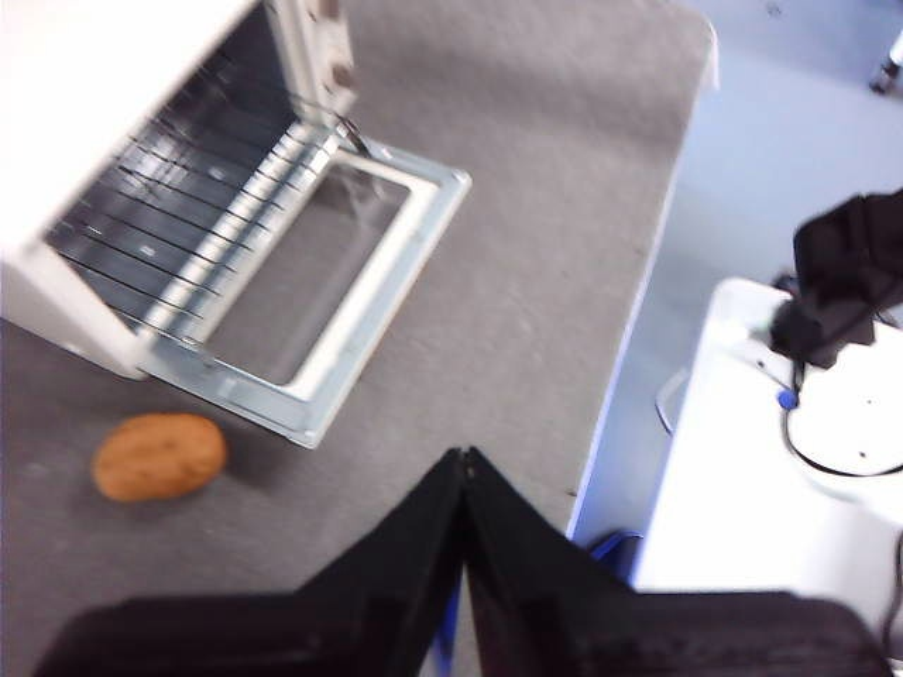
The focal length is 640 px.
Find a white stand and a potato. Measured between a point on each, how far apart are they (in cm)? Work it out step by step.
White stand: pixel (762, 467), depth ≈ 52.5 cm
Potato: pixel (160, 454), depth ≈ 47.5 cm
Offset in the image plane ≈ 46.8 cm
Depth offset = 52.5 - 47.5 = 5.0 cm
Distance = sqrt(offset in the image plane^2 + depth offset^2) = sqrt(46.8^2 + 5.0^2) = 47.1 cm
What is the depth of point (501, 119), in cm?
69.8
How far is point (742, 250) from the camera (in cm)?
159.8
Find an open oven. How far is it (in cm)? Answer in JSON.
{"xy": [85, 72], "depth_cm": 42.6}
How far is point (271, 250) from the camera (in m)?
0.611
